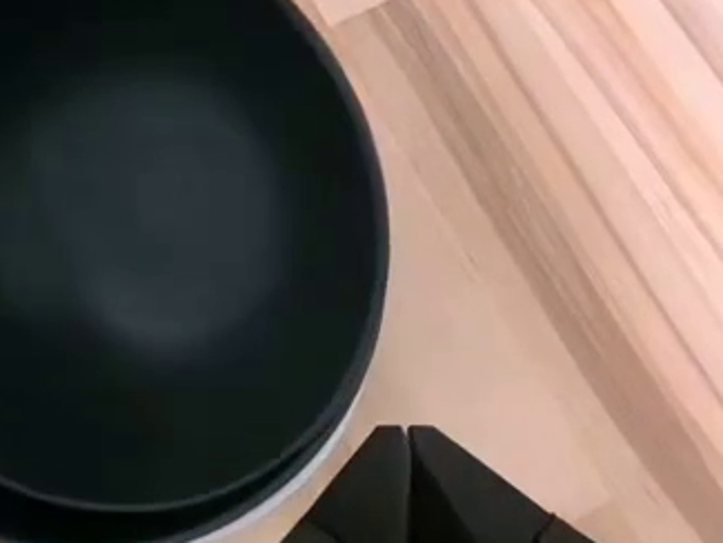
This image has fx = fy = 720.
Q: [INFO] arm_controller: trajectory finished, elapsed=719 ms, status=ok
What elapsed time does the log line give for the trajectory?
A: The elapsed time was 719 ms.
Q: How far is the top black bowl @ (87, 216) laterally from where the fingertips are? In cm, please. Count right as positive.
A: -9
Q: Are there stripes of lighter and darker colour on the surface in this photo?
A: Yes, there are.
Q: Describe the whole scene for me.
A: A round black bowl is stacked on another dark one at the left, with a white edge showing underneath. They sit on a pale wooden surface with diagonal planks. Two black gripper fingers poke in from the bottom edge.
Q: camera image wise should i go up or down to be aiming at the top black bowl @ (87, 216)
A: up
Q: Question for the scene: gripper goes 29 centimeters ahead in its facing direction — is the top black bowl @ (87, 216) still beyond it? Yes or no?
A: No.
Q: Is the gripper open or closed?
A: The gripper looks closed, with its two fingers touching.
